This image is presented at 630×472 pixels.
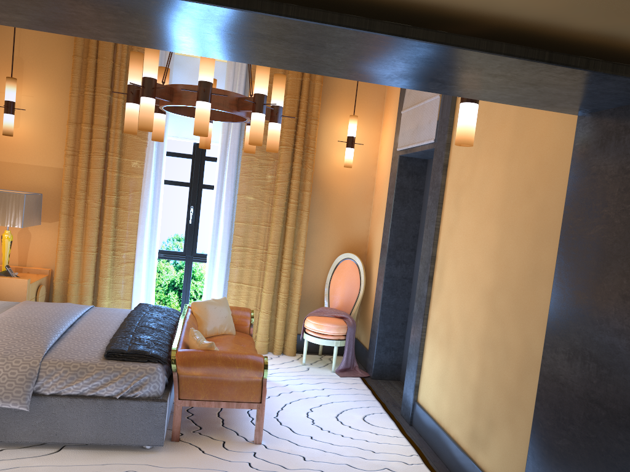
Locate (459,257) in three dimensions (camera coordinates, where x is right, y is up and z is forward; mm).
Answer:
(993, -67, 3737)

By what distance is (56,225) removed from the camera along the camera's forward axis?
541 centimetres

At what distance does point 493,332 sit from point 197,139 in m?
3.82

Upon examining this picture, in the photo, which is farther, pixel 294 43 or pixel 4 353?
pixel 4 353

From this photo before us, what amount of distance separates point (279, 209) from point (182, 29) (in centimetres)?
388

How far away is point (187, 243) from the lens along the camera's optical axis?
5868mm

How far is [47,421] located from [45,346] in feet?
1.50

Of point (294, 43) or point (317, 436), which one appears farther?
point (317, 436)

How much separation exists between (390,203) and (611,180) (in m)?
3.22

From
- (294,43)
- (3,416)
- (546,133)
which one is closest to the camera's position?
(294,43)

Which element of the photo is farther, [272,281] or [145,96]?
[272,281]

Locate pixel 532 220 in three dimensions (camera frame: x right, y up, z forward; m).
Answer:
(1.16, 0.15, 2.92)

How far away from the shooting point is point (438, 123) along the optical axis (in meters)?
4.24

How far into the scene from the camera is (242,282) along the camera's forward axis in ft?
18.6

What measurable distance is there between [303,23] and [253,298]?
4379 mm

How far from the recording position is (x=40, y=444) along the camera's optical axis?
10.7ft

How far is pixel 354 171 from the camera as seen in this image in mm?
5877

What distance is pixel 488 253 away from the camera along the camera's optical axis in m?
3.36

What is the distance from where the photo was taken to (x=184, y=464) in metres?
3.22

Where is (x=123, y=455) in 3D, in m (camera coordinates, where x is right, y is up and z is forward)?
(-1.14, -1.24, 3.24)

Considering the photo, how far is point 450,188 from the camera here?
400 cm

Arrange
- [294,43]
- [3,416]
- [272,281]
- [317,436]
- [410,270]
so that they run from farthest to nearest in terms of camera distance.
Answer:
1. [272,281]
2. [410,270]
3. [317,436]
4. [3,416]
5. [294,43]

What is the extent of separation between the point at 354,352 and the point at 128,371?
2.69 metres
